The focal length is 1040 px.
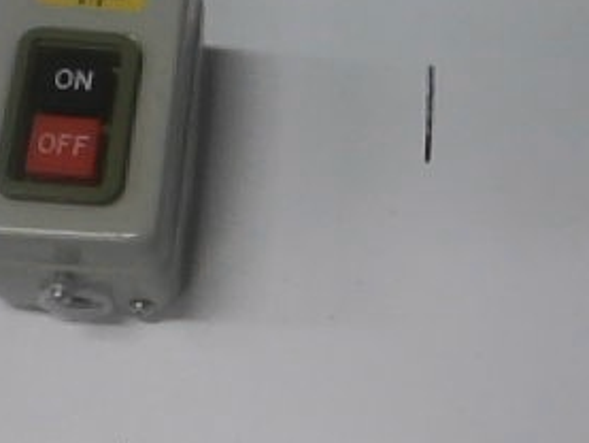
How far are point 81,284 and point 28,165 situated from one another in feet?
0.122

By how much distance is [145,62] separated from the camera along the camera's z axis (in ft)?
0.986

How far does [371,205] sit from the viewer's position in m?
0.340

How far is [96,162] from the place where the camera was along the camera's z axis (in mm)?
284

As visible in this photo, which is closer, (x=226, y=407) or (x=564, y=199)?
(x=226, y=407)

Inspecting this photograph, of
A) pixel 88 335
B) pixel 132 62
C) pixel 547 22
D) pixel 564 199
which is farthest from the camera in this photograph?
pixel 547 22

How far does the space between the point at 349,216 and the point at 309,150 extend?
27mm

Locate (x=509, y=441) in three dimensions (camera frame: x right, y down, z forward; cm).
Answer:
(6.4, 6.5, 30.4)

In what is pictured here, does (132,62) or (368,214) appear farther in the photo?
(368,214)

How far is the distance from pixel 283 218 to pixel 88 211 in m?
0.076

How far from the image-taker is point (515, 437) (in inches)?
11.98

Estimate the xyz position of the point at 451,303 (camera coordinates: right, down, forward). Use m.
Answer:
(0.049, 0.026, 0.324)

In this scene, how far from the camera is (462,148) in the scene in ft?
1.148

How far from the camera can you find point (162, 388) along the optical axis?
0.312m

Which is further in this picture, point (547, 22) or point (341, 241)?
point (547, 22)

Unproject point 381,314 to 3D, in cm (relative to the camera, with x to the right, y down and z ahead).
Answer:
(2.7, 2.9, 32.3)

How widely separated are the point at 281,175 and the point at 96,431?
101 mm

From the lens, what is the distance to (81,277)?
296 millimetres

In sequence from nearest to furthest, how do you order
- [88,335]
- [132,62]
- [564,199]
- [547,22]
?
1. [132,62]
2. [88,335]
3. [564,199]
4. [547,22]

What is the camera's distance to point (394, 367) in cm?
31.5

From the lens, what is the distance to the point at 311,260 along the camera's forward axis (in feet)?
1.085

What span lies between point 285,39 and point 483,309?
118mm

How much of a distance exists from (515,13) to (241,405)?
17.2cm
